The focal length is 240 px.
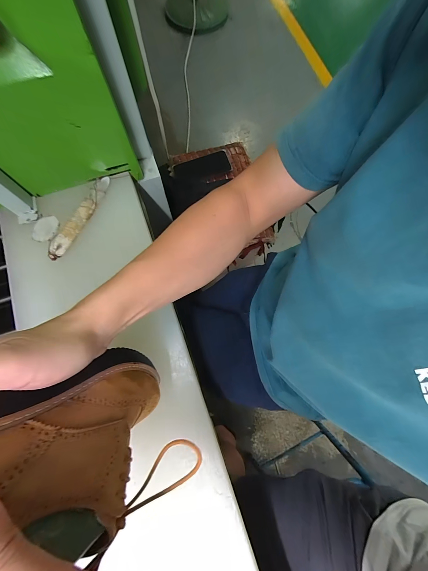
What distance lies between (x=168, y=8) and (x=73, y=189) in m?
1.785

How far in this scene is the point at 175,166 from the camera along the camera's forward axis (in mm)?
692

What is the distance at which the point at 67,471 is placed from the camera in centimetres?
16.2

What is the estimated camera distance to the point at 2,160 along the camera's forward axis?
0.353 metres

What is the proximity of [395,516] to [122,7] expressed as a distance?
91.8 cm

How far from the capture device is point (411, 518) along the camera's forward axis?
42.3cm

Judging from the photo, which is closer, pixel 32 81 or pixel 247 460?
pixel 32 81

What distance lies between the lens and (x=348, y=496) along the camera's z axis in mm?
473

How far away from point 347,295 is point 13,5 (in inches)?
17.04

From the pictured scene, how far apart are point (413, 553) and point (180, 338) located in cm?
51.9

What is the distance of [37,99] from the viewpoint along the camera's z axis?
0.301m

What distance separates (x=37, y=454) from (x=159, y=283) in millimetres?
154

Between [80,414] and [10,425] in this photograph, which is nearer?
[10,425]

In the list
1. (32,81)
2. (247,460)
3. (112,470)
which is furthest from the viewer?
(247,460)

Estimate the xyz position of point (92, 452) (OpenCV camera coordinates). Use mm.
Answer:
(-94, 129, 183)

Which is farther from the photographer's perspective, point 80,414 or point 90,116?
point 90,116

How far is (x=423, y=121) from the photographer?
0.509 ft

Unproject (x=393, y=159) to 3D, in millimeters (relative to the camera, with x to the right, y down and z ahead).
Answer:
(128, -90, 170)

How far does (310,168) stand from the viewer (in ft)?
0.765

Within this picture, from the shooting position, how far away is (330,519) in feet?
1.473

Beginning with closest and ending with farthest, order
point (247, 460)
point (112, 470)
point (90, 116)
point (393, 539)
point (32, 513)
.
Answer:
1. point (32, 513)
2. point (112, 470)
3. point (90, 116)
4. point (393, 539)
5. point (247, 460)

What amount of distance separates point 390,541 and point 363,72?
66.9cm

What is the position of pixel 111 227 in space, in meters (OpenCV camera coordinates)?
(-0.195, -0.111, 0.451)
